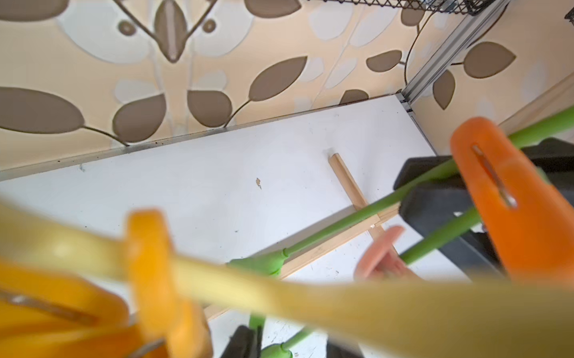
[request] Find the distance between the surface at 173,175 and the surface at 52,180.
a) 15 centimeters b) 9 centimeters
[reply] a)
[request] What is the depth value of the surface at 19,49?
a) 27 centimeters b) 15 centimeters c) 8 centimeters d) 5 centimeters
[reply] a)
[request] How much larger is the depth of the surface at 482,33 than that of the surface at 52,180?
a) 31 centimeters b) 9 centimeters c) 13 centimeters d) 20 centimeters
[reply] d)
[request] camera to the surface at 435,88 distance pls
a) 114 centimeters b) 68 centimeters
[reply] b)
